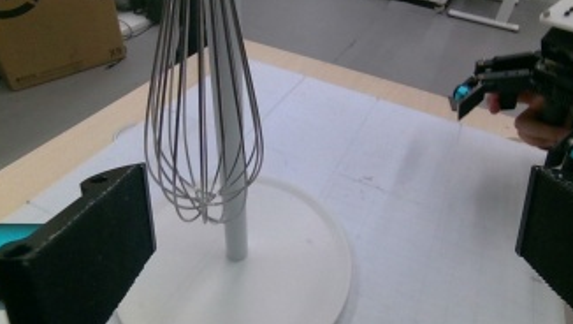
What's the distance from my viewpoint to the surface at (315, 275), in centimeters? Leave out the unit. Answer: 33.4
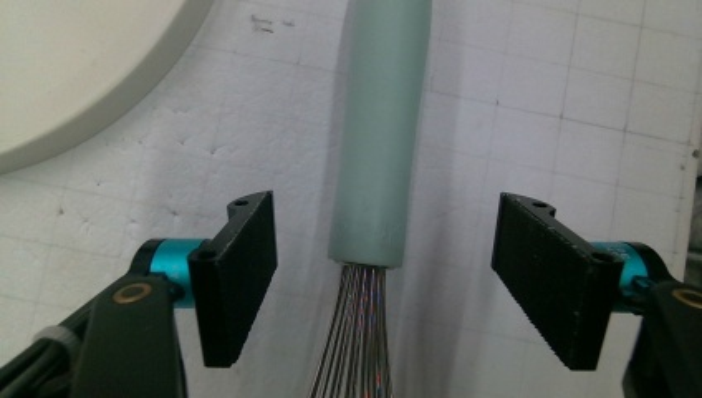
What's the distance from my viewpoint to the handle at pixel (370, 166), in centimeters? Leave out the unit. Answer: 10.1
